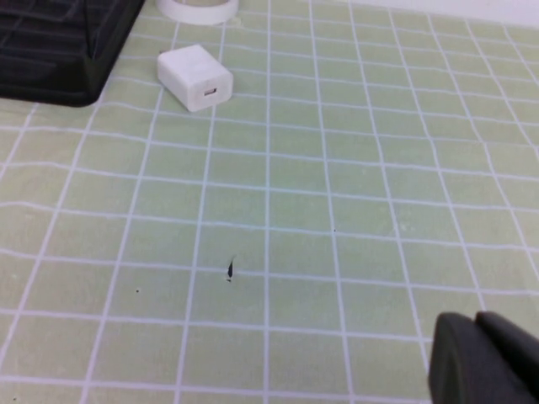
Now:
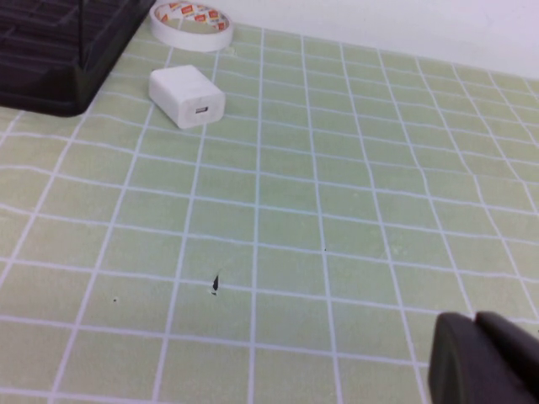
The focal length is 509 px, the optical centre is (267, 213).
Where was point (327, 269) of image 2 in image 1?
[336, 250]
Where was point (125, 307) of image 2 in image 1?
[147, 297]
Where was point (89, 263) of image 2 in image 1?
[112, 255]
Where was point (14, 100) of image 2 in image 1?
[29, 93]
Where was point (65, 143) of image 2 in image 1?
[80, 135]
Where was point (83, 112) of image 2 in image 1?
[96, 101]
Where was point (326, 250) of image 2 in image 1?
[335, 231]
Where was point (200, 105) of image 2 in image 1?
[208, 87]
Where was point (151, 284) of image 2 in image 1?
[170, 273]
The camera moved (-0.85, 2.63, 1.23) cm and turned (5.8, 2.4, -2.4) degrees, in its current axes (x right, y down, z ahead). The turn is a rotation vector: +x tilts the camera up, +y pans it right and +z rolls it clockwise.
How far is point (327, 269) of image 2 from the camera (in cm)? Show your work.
In image 1: (336, 250)
Lens distortion: small
Without the rotation = (336, 250) rotated by (-5.8, -2.4, 2.4) degrees = (312, 305)
Parallax in y = 305 - 269 = 36 px
Pixels from centre = 305 - 213 = 92 px
Depth = (focal length * move down - pixels from centre * move ahead) / parallax = (509 * 2.63 - 92 * 1.23) / 36 = (1338.67 - 113.16) / 36 = 1225.51 / 36 = 34.0 cm
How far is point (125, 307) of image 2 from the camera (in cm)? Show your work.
In image 1: (147, 297)
Lens distortion: small
Without the rotation = (147, 297) rotated by (-5.8, -2.4, 2.4) degrees = (117, 346)
Parallax in y = 346 - 307 = 39 px
Pixels from centre = 346 - 213 = 133 px
Depth = (focal length * move down - pixels from centre * move ahead) / parallax = (509 * 2.63 - 133 * 1.23) / 39 = (1338.67 - 163.59) / 39 = 1175.08 / 39 = 30.1 cm
